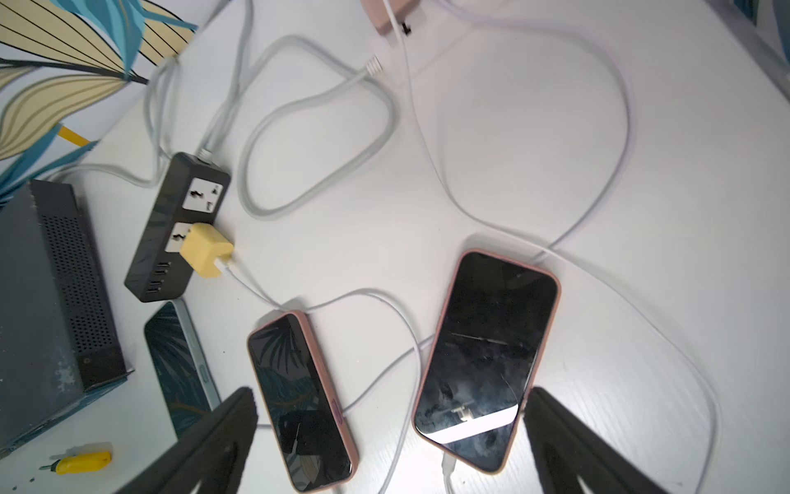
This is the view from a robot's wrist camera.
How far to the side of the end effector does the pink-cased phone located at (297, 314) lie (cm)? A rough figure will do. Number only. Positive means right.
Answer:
-9
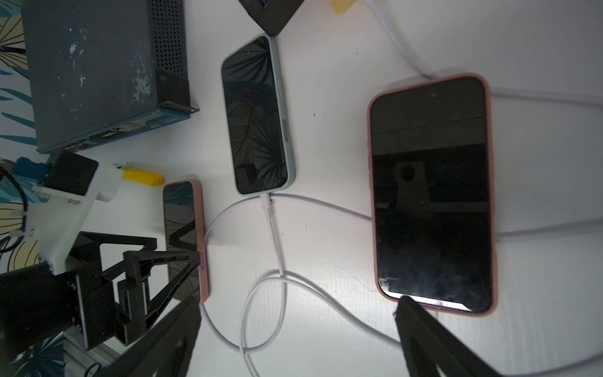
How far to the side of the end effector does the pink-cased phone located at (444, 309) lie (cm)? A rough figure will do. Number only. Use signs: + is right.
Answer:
10
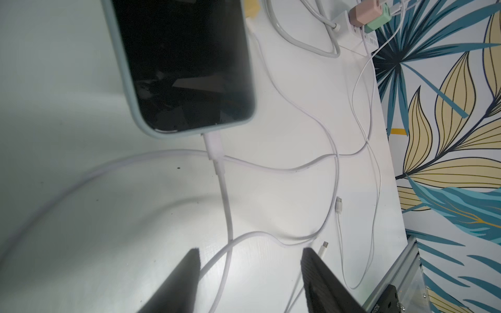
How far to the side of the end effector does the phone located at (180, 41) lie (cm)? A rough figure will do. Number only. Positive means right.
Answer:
-3
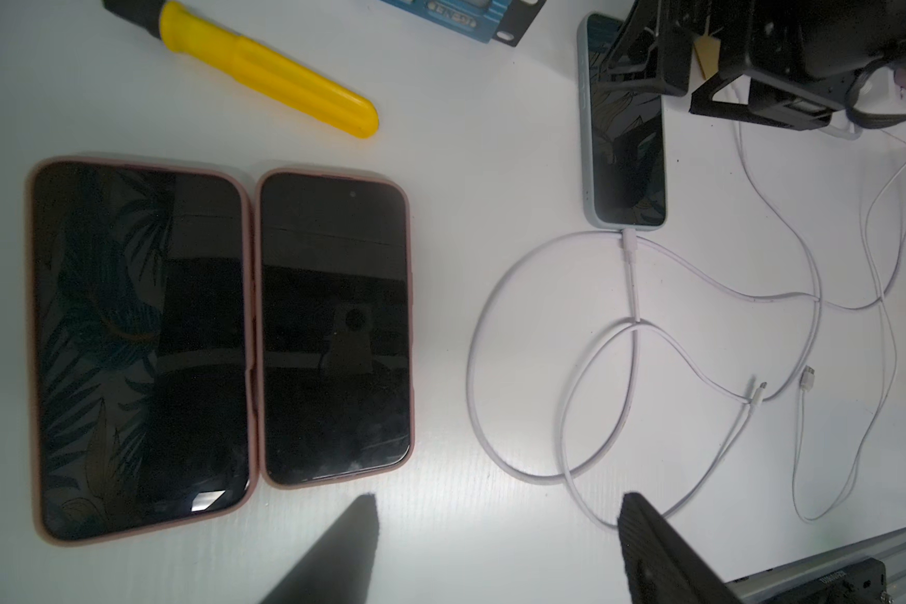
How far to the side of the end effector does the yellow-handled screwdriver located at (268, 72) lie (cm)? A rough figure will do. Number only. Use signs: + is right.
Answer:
-11
